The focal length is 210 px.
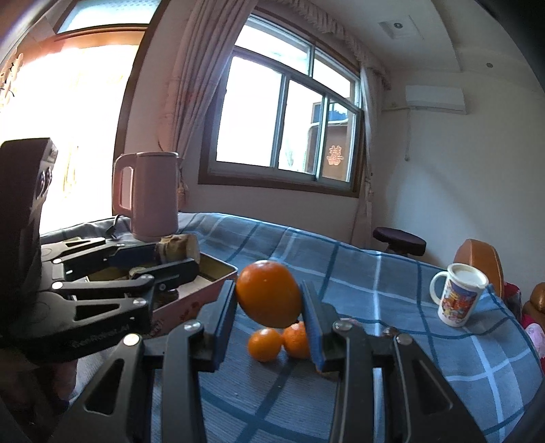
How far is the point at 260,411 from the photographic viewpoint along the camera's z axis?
5.26 inches

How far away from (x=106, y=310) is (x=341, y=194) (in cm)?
228.1

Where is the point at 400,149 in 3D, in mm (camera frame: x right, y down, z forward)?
(1662, -1033, 2038)

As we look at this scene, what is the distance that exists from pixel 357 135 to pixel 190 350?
2.596 meters

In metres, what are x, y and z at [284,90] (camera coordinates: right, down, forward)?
(0.153, -1.176, 1.428)

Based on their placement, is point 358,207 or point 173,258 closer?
point 173,258

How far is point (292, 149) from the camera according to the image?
5.672 ft

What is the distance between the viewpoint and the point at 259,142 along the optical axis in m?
1.516

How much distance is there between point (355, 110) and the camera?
1.959 m

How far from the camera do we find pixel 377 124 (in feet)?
7.264

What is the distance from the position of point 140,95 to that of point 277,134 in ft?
3.509

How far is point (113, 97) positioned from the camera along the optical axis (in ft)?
2.529

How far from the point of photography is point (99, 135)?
2.706 ft

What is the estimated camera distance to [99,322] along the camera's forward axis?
6.6 cm

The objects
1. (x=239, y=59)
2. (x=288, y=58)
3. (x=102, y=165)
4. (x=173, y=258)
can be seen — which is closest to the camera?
(x=173, y=258)

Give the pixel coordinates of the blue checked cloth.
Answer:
(460, 363)

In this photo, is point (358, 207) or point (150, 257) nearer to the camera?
point (150, 257)

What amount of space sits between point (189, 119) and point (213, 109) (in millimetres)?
237
